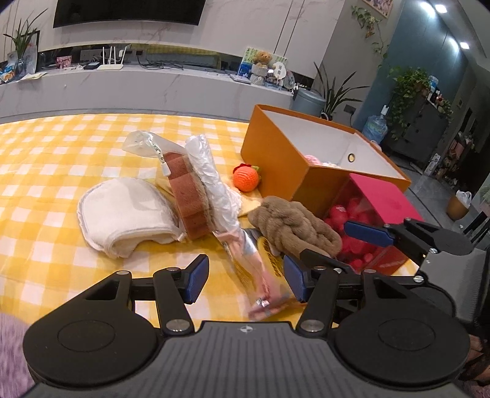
**From the camera's view, to reach the orange crocheted ball @ column 245, row 176, which way must the yellow checked cloth @ column 51, row 159 travel horizontally?
1: left
2: right**
2: right

**Is the orange crocheted ball @ column 245, row 176 less than 6.6 centimeters wide?
1: No
2: Yes**
2: Yes

**Looking from the orange box @ column 279, row 136 in the image, is the white cloth @ column 121, row 213 up or down?
1: down
2: up**
1: down

**Pretend the robot grabs the orange box @ column 279, row 136 and brings it to the white cloth @ column 121, row 213. Does the gripper carry it left or right in the frame?
1: right
2: left**
2: left

**Imagine someone sliding the orange crocheted ball @ column 245, row 176 over to the red box @ column 370, row 200. Right or left, in the image?
1: left
2: right**
2: right

